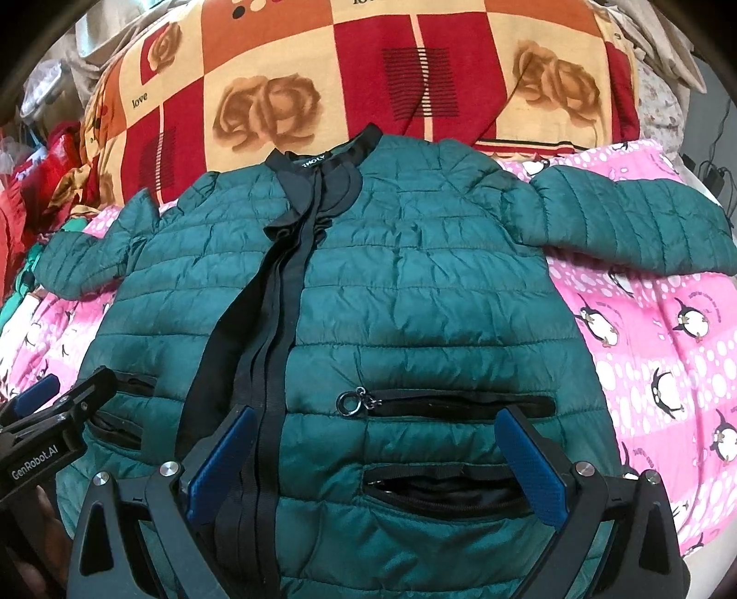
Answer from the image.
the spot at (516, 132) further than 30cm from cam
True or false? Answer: True.
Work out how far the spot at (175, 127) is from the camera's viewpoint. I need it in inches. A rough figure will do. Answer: About 19in.
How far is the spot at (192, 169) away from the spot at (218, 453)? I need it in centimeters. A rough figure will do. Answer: About 78cm.
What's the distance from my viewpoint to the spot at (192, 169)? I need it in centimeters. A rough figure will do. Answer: About 56cm.
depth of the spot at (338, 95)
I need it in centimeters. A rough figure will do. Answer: About 46cm.
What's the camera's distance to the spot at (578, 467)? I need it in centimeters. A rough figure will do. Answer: About 6cm.
